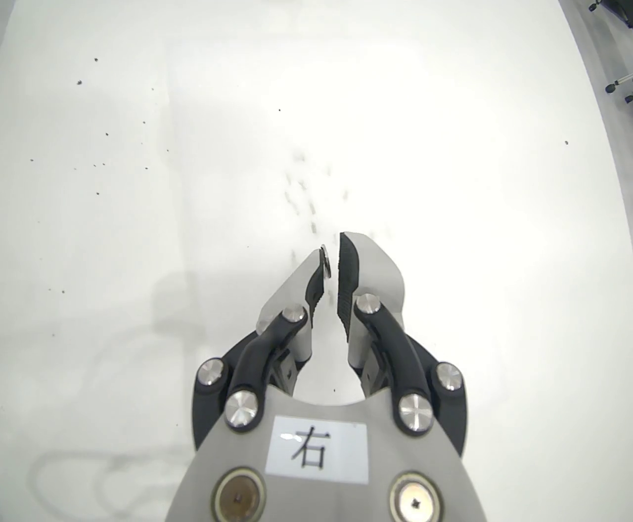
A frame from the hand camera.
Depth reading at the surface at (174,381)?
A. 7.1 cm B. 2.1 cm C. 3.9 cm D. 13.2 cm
D
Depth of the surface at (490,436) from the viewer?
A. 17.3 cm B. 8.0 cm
A
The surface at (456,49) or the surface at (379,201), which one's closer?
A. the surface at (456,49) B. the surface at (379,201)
B
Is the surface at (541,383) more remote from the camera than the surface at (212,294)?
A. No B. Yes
B
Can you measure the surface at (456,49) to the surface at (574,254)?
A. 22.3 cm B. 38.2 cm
A
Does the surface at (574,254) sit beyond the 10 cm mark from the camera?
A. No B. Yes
B
